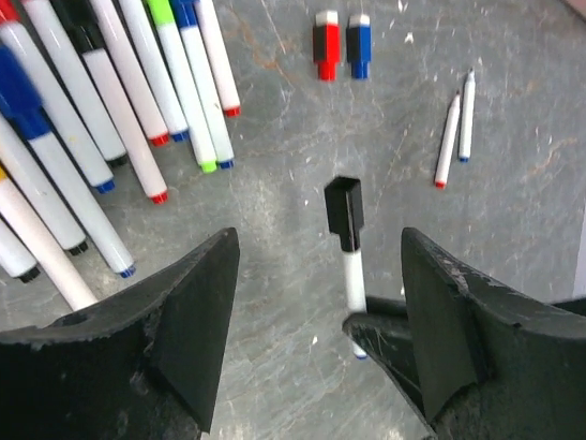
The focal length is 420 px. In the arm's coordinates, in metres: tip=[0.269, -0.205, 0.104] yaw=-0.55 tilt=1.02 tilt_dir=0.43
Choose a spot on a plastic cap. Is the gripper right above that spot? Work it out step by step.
Plastic cap: pixel (107, 187)
Spot straight below the gripper: (198, 207)
Error right in the image ~ -0.045 m
Error up in the image ~ 0.014 m
Image right, in the arm's axes = (cos(yaw), sin(yaw)) = (cos(-0.55), sin(-0.55)) = (0.853, -0.523)
Image up, in the arm's axes = (-sin(yaw), cos(yaw)) = (0.523, 0.853)
Move = error right * image right + error up * image up = -0.045 * (0.853, -0.523) + 0.014 * (0.523, 0.853) = (-0.031, 0.035) m
Goal = tip + move = (0.269, -0.205) + (-0.031, 0.035) = (0.238, -0.170) m
Length of the move = sqrt((-0.031)**2 + 0.035**2) = 0.047 m
Lined up (within 0.02 m)? 0.047 >= 0.02, so no
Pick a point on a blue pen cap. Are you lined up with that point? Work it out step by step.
Blue pen cap: pixel (4, 79)
Spot straight below the gripper: (198, 207)
Error right in the image ~ -0.079 m
Error up in the image ~ 0.056 m
Image right, in the arm's axes = (cos(yaw), sin(yaw)) = (cos(-0.55), sin(-0.55)) = (0.853, -0.523)
Image up, in the arm's axes = (-sin(yaw), cos(yaw)) = (0.523, 0.853)
Move = error right * image right + error up * image up = -0.079 * (0.853, -0.523) + 0.056 * (0.523, 0.853) = (-0.038, 0.089) m
Goal = tip + move = (0.269, -0.205) + (-0.038, 0.089) = (0.231, -0.116) m
Length of the move = sqrt((-0.038)**2 + 0.089**2) = 0.097 m
Lined up (within 0.02 m)? 0.097 >= 0.02, so no
